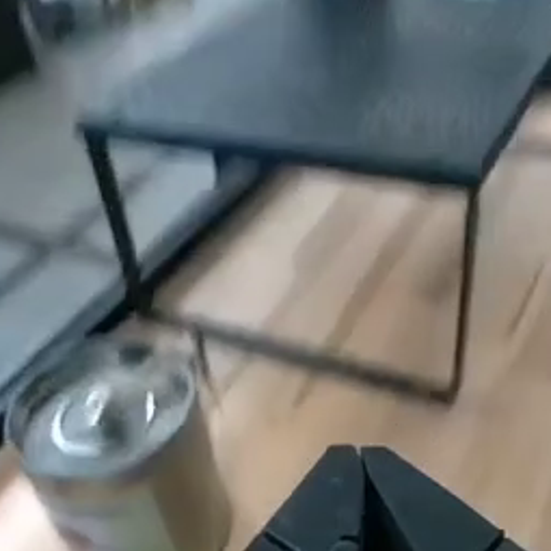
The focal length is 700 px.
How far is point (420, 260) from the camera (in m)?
0.474
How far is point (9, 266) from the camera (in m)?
2.096
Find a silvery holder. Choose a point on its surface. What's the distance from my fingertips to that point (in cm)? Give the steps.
Where the fingertips would meet: pixel (361, 493), depth ≈ 11.0 cm
Silvery holder: pixel (122, 485), depth ≈ 25.9 cm
Ahead = object depth − fingertip depth = 25.9 − 11.0 = 14.9 cm
Right of the fingertips ≈ -7.5 cm
Down from the fingertips ≈ 2.3 cm
Distance = √(ahead² + right² + down²) = √(14.9² + (-7.5)² + 2.3²) = 16.8 cm
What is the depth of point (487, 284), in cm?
44.9
